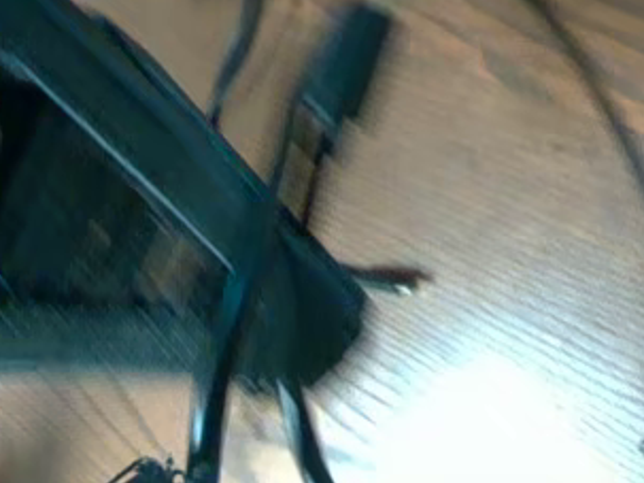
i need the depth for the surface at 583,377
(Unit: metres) Around 0.27m
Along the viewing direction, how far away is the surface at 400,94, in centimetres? Around 32cm
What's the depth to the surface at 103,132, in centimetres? Around 10cm
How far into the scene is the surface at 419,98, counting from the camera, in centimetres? Around 32cm
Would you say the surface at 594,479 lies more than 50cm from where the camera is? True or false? False
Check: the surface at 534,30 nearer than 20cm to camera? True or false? False
